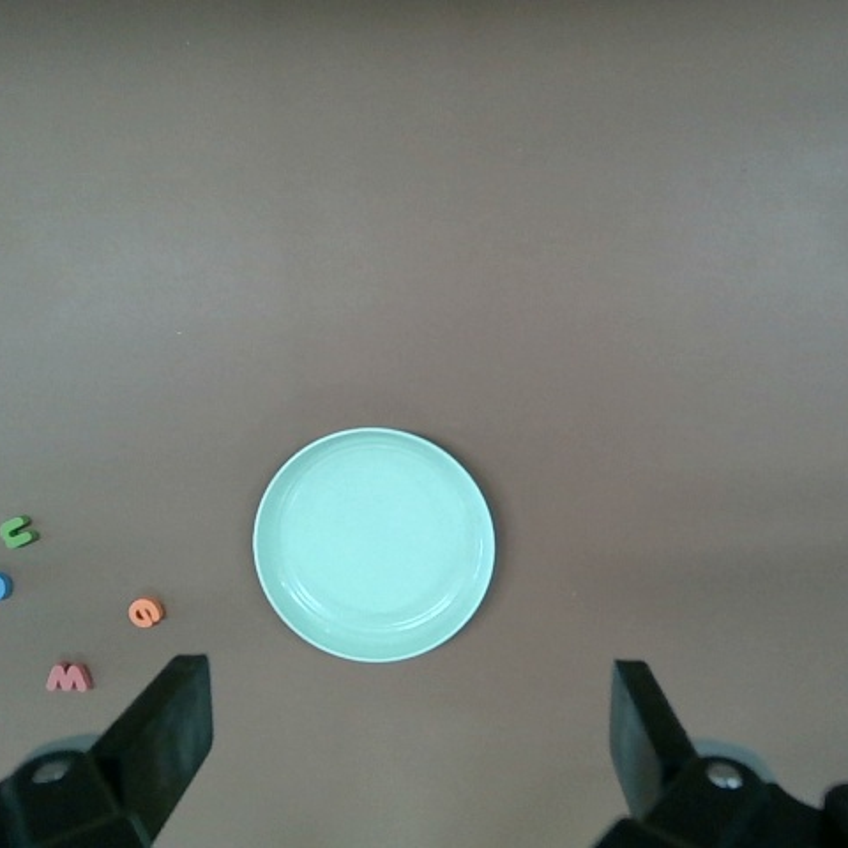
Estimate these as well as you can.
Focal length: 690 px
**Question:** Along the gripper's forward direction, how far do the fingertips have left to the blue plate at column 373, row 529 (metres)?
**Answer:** 0.410m.

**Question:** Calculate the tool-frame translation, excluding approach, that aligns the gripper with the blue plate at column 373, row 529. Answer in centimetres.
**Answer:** Left 6.0cm, down 7.5cm.

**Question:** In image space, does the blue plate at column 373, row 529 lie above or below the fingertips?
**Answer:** Above.

